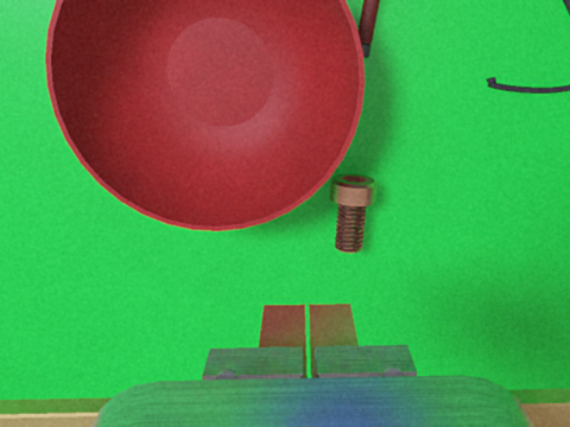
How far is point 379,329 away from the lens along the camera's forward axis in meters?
0.419

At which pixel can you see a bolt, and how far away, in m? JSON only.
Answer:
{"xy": [352, 209], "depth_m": 0.363}

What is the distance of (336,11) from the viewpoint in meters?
0.296

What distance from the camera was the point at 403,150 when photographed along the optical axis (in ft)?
1.222

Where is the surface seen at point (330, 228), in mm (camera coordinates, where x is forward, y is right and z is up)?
(392, 33, -11)

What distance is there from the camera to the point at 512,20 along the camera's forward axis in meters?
0.344

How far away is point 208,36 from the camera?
1.133 feet

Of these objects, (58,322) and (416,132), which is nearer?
(416,132)

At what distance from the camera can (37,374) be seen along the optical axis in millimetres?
432

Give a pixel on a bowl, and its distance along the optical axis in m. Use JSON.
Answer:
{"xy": [207, 102], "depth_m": 0.359}

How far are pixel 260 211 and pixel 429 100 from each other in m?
0.137

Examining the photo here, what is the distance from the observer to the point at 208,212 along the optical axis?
0.336 metres

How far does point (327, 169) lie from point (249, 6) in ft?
0.370

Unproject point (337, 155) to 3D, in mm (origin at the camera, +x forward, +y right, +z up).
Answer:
(310, 30, 33)

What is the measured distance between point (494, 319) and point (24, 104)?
1.200 ft

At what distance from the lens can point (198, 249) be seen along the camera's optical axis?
1.304 ft

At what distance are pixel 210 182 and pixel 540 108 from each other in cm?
22.5
